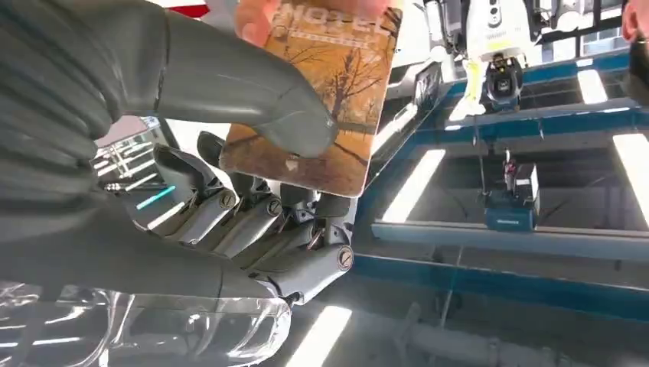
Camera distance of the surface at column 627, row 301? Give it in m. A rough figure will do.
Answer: 1.6 meters
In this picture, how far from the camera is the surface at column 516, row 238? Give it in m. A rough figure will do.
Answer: 2.1 meters
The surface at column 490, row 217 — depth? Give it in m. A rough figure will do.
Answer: 2.0 meters
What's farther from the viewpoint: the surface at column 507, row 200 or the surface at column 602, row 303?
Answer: The surface at column 507, row 200
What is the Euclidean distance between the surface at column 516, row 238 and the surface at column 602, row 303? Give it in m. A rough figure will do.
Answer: 0.6 meters
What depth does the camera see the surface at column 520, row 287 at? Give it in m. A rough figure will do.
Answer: 1.9 meters
